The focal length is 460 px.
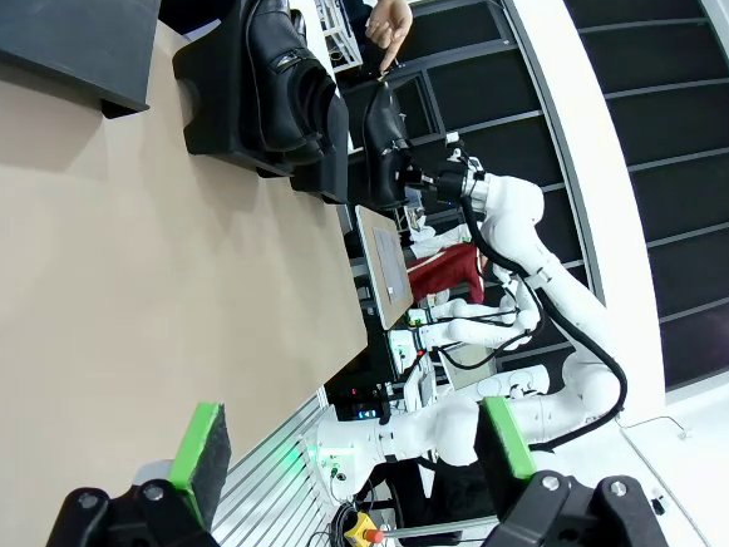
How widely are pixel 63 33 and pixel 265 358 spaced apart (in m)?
0.497

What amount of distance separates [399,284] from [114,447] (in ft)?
8.237

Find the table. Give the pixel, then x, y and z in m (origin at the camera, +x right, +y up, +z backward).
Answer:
[106,252], at (-0.238, 0.020, -0.372)

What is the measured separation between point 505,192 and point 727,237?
15.995ft

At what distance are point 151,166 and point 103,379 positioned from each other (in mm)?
252

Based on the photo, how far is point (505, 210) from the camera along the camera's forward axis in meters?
0.894

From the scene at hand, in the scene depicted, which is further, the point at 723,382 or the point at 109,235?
the point at 723,382

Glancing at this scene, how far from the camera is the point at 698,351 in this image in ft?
13.470

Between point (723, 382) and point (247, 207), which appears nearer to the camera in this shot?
point (247, 207)

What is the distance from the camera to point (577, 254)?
463.6 cm

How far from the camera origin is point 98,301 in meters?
0.350

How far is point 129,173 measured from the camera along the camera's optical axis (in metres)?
0.427

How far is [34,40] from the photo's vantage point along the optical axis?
0.231 m

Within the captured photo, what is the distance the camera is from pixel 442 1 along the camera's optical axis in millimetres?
4990

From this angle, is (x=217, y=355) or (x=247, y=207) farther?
(x=247, y=207)

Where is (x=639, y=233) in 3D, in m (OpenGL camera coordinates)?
(2.929, 0.435, -4.234)

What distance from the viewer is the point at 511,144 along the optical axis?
4827mm

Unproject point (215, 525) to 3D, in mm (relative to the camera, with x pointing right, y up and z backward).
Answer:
(-229, -387, -601)
